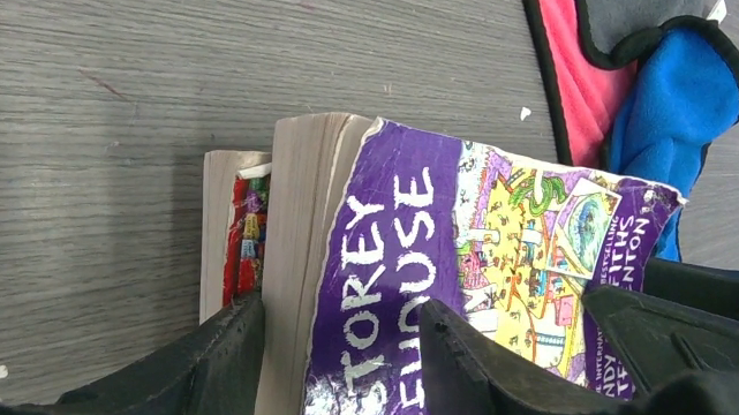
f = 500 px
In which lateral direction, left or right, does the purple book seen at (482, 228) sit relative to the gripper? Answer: right
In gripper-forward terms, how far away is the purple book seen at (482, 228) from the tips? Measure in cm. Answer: 2.9 centimeters
